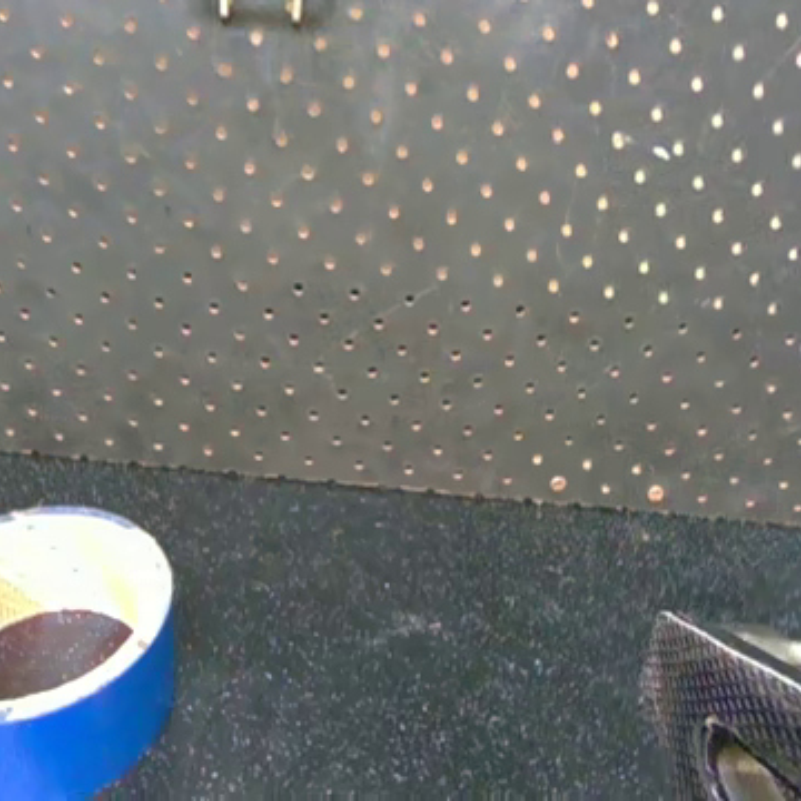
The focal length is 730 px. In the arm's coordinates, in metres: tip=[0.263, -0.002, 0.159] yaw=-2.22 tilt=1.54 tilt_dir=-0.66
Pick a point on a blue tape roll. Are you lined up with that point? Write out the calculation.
Blue tape roll: pixel (27, 646)
Going straight down, the gripper lands: below the picture
Gap right in the picture ≈ -0.096 m
Gap up in the picture ≈ 0.120 m
Picture right, in the arm's axes = (cos(yaw), sin(yaw)) = (cos(-2.22), sin(-2.22)) = (-0.605, -0.797)
Picture up, in the arm's axes = (-sin(yaw), cos(yaw)) = (0.797, -0.605)
Move = gap right · picture right + gap up · picture up = -0.096 · (-0.605, -0.797) + 0.120 · (0.797, -0.605) = (0.154, 0.004) m
Goal = tip + move = (0.263, -0.002) + (0.154, 0.004) = (0.417, 0.002) m
Length of the move = √(0.154² + 0.004²) = 0.154 m
Lined up (within 0.02 m)? 0.154 ≥ 0.02, so no
